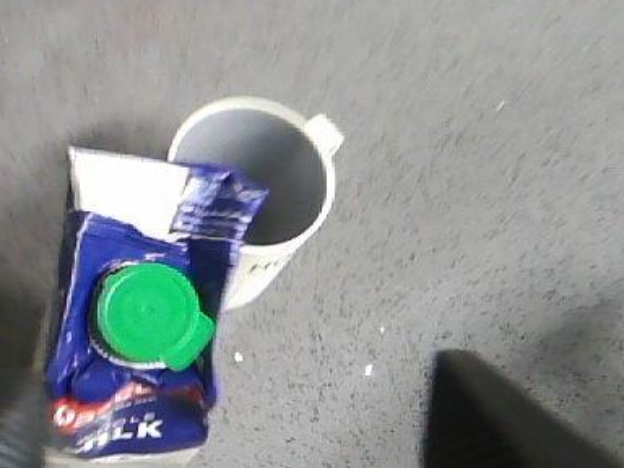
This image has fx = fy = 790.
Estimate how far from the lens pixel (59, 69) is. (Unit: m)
0.490 meters.
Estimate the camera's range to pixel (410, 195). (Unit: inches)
20.5 inches.
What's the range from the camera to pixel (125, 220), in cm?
25.9 centimeters.
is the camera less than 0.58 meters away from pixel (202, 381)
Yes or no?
Yes.
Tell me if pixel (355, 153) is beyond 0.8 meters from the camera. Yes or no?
No.
